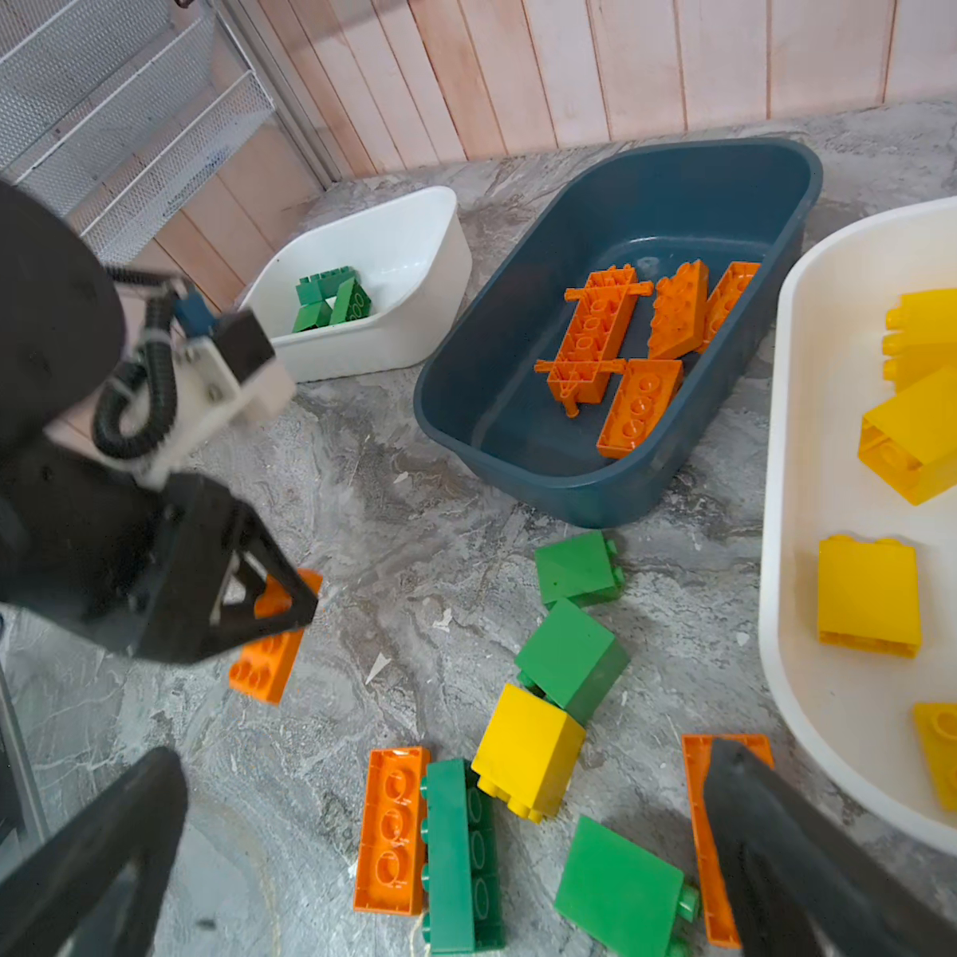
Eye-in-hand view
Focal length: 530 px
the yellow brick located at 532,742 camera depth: 9.1 inches.
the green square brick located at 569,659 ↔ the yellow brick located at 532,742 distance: 1.5 inches.
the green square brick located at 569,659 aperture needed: 1.6 inches.
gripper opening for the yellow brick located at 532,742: 1.6 inches.
